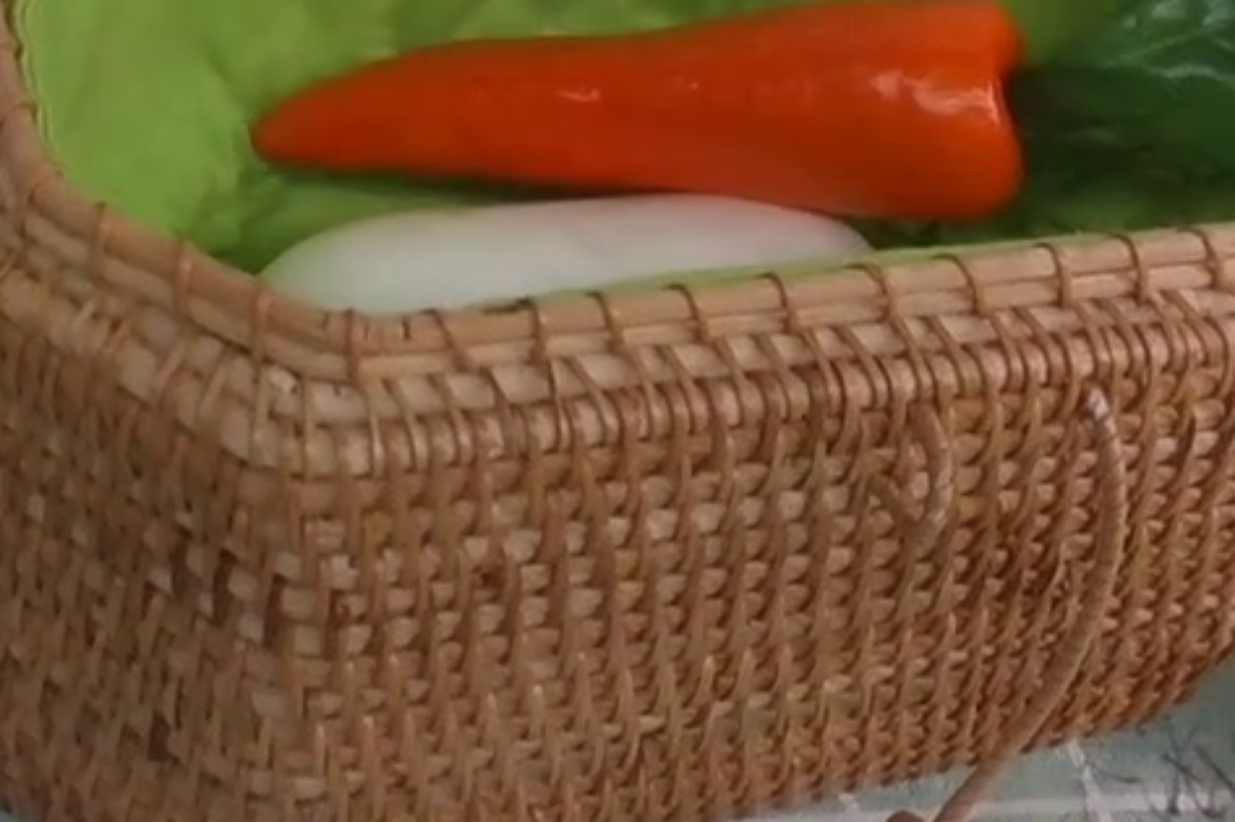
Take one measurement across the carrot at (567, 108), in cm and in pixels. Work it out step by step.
True size ≈ 13.7 cm
Edge pixels: (272, 108), (1014, 108)
Apparent size = 1014 - 272 = 742 px
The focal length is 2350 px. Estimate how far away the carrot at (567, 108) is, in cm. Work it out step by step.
Depth = focal length · true size / apparent size = 2350 · 13.7 / 742 = 43.4 cm
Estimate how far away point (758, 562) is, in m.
0.350
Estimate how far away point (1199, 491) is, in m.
0.378
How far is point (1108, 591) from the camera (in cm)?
39.0
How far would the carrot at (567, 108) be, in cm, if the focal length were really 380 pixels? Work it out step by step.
Depth = focal length · true size / apparent size = 380 · 13.7 / 742 = 7.0 cm
